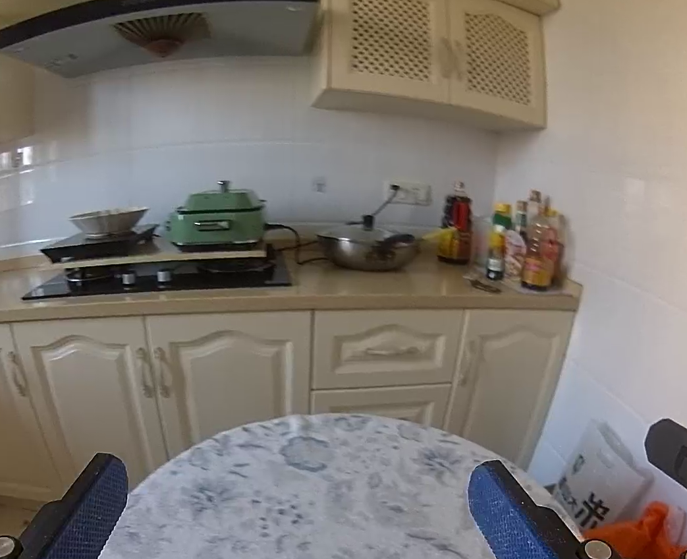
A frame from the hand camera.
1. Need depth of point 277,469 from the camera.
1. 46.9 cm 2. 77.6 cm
1
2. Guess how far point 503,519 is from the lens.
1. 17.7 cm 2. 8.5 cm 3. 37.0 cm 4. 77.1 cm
2
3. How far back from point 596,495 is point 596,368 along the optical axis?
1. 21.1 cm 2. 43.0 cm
1
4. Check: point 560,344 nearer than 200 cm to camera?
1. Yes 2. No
1
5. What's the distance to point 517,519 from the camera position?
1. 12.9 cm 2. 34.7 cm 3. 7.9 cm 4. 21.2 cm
3
